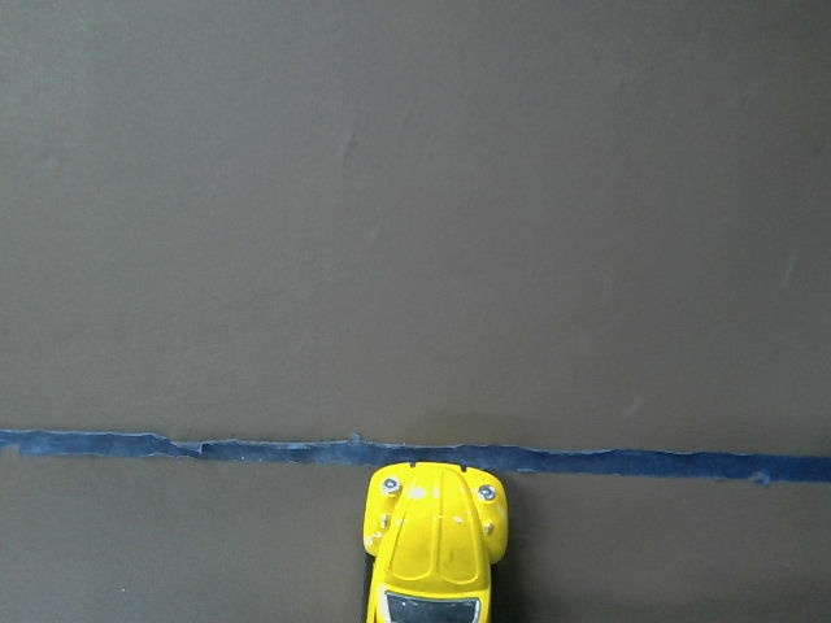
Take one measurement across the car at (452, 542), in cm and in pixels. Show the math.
Physical size ≈ 4.6 cm
Edge pixels: (364, 542), (507, 542)
Size in the image = 507 - 364 = 143 px
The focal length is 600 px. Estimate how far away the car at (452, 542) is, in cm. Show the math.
Distance = focal length × physical size / size in the image = 600 × 4.6 / 143 = 19.3 cm
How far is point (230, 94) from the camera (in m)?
0.200
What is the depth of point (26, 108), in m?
0.201
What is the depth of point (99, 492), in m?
0.217
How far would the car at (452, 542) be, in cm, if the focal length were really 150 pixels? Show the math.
Distance = focal length × physical size / size in the image = 150 × 4.6 / 143 = 4.8 cm
